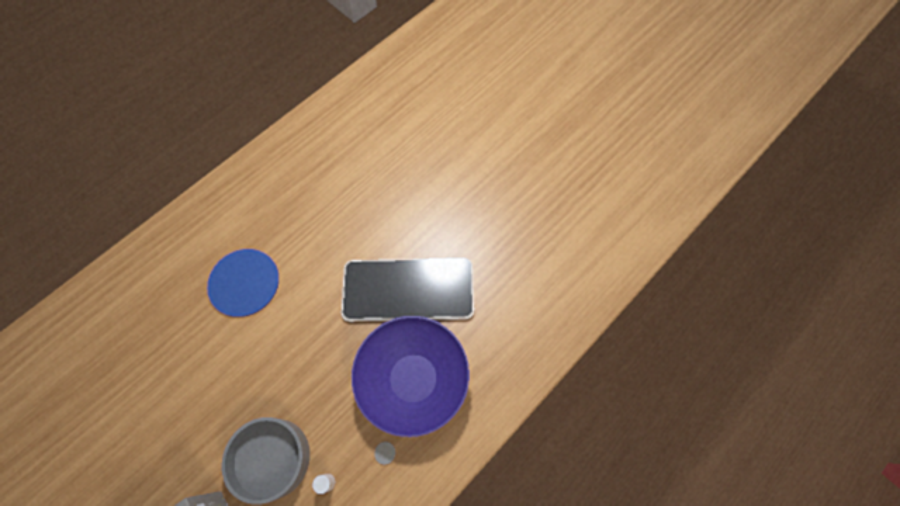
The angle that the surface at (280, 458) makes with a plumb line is 90°.
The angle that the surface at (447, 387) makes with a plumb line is 47°.
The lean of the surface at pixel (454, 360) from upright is 41°.
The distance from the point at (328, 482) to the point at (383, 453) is 2.5 inches.
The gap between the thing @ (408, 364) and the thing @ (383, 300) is 0.9 inches.
